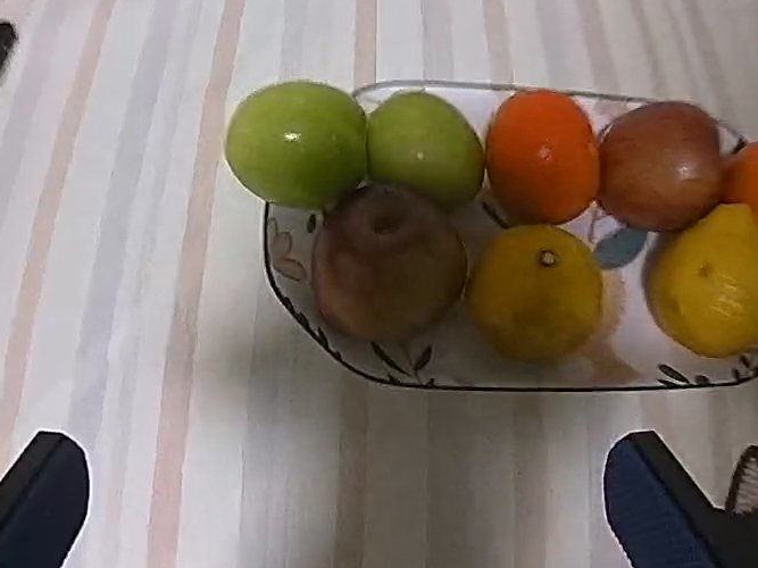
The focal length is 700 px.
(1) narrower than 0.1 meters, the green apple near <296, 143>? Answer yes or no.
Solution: Yes
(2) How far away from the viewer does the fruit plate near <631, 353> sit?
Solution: 0.303 meters or so.
